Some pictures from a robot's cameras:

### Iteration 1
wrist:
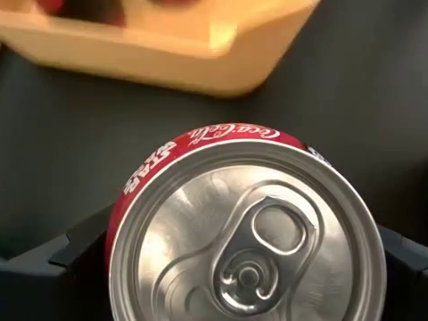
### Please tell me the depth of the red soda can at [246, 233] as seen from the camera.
66 millimeters

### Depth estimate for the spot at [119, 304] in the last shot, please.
62 millimeters


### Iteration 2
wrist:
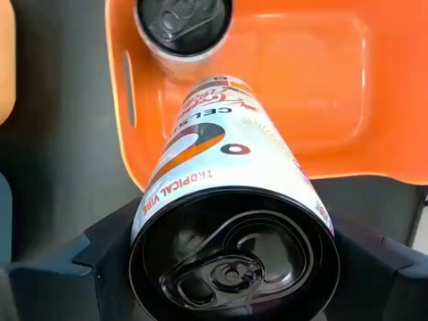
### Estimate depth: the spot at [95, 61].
302 millimeters

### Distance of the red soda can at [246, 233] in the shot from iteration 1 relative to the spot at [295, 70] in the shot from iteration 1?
240 millimeters

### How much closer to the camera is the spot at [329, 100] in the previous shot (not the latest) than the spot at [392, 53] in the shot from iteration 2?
42 millimeters


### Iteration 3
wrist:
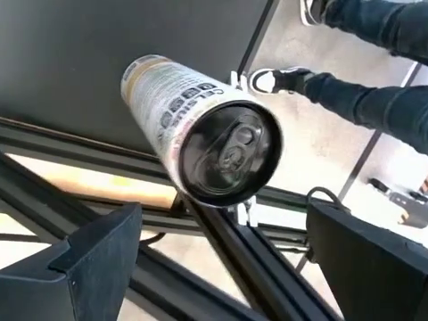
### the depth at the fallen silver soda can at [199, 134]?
123 millimeters

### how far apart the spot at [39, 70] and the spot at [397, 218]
2763 millimeters


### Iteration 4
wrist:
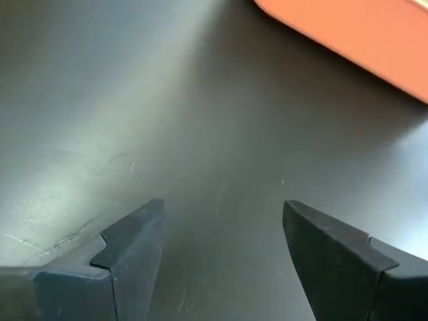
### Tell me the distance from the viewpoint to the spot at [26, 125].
166 millimeters

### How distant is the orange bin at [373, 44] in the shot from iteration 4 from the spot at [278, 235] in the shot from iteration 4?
158 millimeters

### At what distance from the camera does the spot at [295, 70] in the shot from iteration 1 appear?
273 millimeters

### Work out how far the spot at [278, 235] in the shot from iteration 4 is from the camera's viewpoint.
198 millimeters

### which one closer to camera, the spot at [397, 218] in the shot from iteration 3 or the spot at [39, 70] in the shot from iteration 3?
The spot at [39, 70] in the shot from iteration 3

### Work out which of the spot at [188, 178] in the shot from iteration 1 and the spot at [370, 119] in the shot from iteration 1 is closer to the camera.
The spot at [188, 178] in the shot from iteration 1

